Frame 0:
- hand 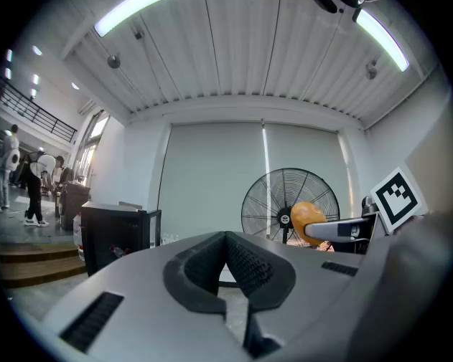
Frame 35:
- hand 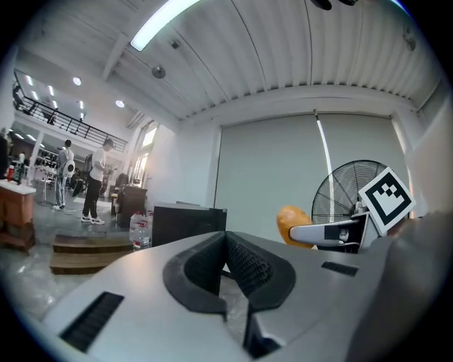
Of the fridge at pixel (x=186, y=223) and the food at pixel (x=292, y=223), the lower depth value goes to the food.
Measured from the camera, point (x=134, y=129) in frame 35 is 16.5 feet away.
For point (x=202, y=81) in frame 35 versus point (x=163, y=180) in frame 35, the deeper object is point (x=163, y=180) in frame 35.
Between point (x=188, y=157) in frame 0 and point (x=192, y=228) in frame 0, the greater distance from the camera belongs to point (x=188, y=157) in frame 0.
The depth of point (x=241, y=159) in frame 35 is 6.4 feet.
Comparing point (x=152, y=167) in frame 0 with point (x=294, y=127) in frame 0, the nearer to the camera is point (x=152, y=167) in frame 0.
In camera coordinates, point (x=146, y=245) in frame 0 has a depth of 1.9 feet.
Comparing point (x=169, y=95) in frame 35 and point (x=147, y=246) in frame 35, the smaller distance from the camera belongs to point (x=147, y=246) in frame 35.
